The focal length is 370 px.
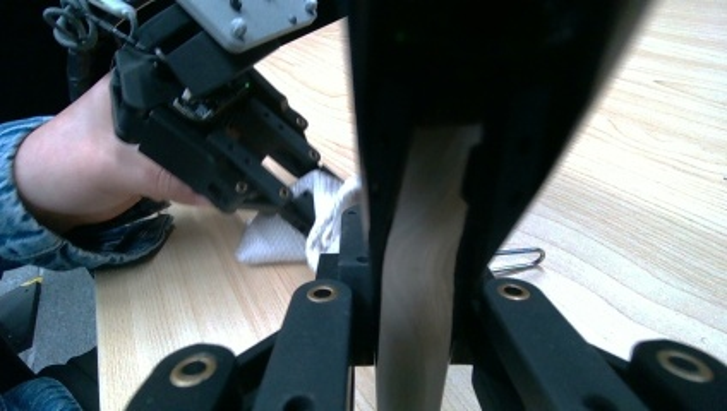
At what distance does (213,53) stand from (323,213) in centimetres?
8.0

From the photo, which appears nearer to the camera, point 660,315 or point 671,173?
point 660,315

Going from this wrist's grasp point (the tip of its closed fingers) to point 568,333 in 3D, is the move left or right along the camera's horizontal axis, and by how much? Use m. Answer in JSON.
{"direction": "right", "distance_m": 0.025}

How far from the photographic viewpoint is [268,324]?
202 millimetres

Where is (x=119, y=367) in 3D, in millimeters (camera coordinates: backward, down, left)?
(-203, 89, 134)

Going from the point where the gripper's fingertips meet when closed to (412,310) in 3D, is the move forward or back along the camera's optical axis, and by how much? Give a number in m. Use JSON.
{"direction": "back", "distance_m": 0.046}

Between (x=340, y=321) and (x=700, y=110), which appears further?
(x=700, y=110)

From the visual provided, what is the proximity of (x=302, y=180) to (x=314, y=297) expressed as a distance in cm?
13.1

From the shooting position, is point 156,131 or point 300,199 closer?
point 156,131

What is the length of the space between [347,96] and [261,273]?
214 mm

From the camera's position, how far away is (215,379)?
5.5cm

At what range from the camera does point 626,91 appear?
0.276m

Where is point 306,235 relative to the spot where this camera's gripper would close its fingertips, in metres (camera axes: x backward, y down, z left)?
(-0.085, 0.007, 0.039)

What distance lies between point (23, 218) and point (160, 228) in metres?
0.077

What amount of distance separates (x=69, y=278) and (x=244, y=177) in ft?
5.048

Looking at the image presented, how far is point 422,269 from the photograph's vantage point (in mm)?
61

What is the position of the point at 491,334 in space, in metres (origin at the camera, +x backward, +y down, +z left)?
(-0.069, 0.024, -0.024)

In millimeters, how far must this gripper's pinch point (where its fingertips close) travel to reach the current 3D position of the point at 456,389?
88

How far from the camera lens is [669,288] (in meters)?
0.167

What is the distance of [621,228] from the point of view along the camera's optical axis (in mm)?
195

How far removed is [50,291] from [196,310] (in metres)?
1.476

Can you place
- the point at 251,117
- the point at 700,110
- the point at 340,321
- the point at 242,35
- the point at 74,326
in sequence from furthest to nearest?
the point at 74,326 → the point at 700,110 → the point at 251,117 → the point at 242,35 → the point at 340,321

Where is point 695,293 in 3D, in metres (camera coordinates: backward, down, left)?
(-0.163, 0.039, -0.147)

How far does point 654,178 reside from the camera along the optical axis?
8.40 inches

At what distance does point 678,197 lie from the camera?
200mm

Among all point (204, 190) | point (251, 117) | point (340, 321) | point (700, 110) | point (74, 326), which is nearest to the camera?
point (340, 321)

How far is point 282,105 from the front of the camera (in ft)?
0.678
